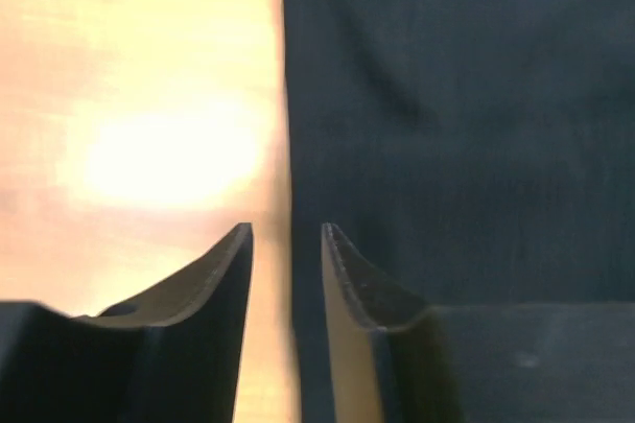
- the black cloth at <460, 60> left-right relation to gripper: right
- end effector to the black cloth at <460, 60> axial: 115 mm
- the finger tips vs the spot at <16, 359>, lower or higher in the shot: higher
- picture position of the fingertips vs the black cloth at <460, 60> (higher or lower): lower
